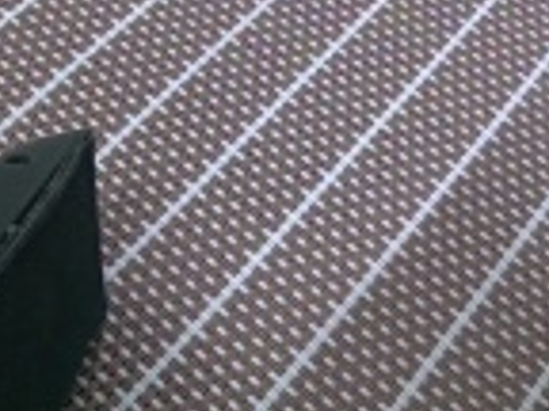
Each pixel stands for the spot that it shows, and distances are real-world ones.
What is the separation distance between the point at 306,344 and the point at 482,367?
0.023 m

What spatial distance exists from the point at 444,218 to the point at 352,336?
2.1 cm

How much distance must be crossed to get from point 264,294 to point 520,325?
0.034 meters

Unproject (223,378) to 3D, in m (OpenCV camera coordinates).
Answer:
(-0.006, 0.021, 0.104)

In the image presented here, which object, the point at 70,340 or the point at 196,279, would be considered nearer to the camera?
the point at 70,340

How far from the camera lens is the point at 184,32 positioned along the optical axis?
12.2 cm

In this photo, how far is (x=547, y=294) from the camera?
0.368 feet

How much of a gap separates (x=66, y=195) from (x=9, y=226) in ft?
0.037

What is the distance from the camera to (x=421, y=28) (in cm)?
12.6

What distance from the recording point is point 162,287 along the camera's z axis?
10.8 cm

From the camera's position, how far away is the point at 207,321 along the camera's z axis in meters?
0.107

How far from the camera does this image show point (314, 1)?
12.6 cm

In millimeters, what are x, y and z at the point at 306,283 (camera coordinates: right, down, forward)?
(4, 10, 110)

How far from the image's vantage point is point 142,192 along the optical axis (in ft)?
0.368

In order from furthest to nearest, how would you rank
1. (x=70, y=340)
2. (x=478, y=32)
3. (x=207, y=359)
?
(x=478, y=32) → (x=207, y=359) → (x=70, y=340)

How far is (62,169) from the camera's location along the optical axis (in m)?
0.082

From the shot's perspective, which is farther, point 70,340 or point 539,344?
point 539,344

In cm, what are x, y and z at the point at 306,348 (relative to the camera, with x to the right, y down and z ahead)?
(0.4, 1.8, 10.6)

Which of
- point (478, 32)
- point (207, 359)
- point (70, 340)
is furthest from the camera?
point (478, 32)

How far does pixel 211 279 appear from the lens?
4.29 inches
